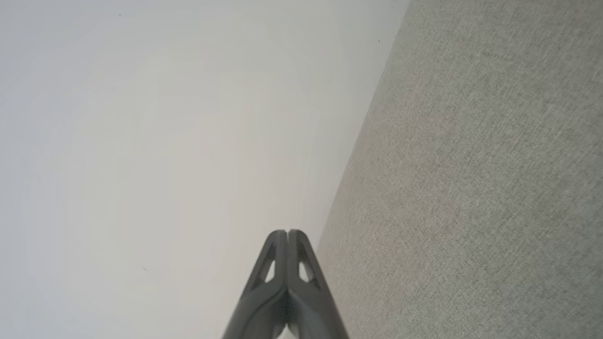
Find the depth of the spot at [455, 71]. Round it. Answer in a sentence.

That's 23 cm.

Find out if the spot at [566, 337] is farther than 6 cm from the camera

yes

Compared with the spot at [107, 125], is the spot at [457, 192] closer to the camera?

yes

